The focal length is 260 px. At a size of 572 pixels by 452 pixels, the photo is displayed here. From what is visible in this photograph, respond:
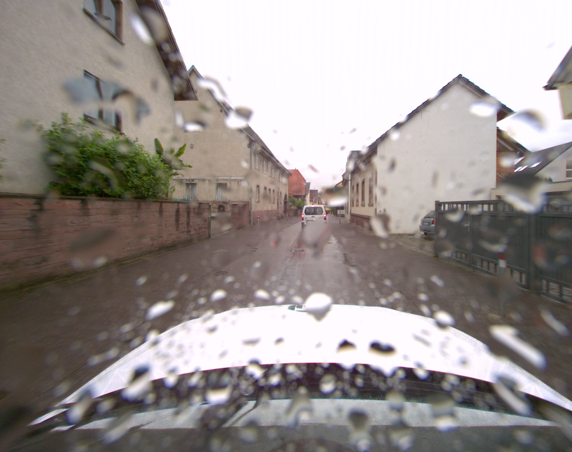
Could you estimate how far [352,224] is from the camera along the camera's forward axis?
2353 cm

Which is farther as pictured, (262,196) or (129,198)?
(262,196)

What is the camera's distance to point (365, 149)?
562 inches

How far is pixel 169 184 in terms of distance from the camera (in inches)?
318

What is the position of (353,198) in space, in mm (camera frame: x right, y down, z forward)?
(6838, -2757, 25100)

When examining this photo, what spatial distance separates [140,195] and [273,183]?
23607 millimetres

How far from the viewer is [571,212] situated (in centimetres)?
342

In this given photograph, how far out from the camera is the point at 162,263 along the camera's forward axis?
268 inches

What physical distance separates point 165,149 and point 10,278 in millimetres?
7424

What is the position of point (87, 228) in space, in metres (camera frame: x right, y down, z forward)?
(-4.08, 0.04, 5.65)

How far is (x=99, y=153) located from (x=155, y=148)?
3.92 metres

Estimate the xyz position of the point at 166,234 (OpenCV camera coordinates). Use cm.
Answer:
(-380, 26, 855)

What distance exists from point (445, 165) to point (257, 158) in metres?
15.8

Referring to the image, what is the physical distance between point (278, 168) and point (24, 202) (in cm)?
3010

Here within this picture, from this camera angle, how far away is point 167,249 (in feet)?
27.6

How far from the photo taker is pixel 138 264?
6538mm

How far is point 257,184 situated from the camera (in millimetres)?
23132

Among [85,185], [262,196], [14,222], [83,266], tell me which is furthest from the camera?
[262,196]

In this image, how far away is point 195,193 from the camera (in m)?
22.4

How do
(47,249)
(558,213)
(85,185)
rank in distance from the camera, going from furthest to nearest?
(85,185) → (47,249) → (558,213)

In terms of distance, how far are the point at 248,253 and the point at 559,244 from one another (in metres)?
7.32

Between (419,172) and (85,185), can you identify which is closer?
(85,185)

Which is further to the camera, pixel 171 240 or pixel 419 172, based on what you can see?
pixel 419 172
